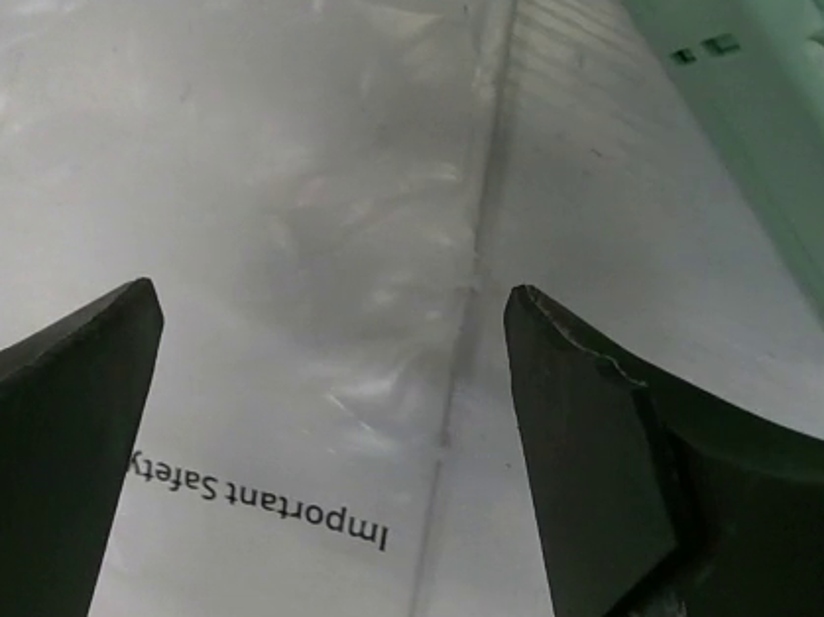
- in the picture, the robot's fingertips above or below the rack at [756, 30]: below
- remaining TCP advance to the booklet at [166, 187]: 5.7 cm
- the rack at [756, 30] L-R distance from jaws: 5.3 cm to the right
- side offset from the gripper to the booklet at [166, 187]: 4.8 cm to the left
